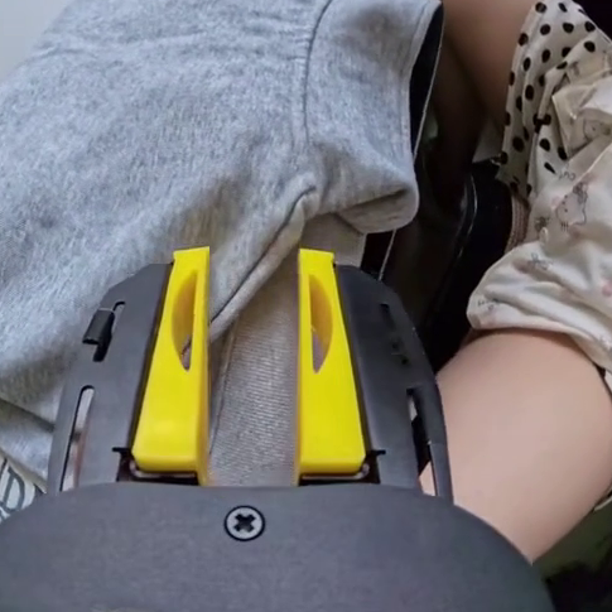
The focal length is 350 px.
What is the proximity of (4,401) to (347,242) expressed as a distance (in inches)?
9.81

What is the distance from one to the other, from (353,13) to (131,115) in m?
0.175

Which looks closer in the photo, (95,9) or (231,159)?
(231,159)

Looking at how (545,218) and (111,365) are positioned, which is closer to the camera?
(111,365)

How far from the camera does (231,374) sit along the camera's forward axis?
7.28 inches

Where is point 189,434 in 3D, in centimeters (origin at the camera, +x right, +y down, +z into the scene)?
(-2.3, 2.7, 6.7)

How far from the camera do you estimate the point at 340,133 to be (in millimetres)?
178

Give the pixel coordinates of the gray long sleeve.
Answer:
(174, 107)

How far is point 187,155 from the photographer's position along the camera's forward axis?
179 mm

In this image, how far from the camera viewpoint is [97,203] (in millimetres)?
184

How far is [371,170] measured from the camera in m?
0.181

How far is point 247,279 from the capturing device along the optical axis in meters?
0.173

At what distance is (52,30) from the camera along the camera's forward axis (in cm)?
21.9

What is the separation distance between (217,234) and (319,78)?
0.381 feet

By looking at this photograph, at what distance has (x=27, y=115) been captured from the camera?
19.2 cm

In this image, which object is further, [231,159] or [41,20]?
[41,20]

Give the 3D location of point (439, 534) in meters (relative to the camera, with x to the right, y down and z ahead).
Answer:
(0.024, 0.039, 0.053)

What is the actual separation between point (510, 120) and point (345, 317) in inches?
16.00
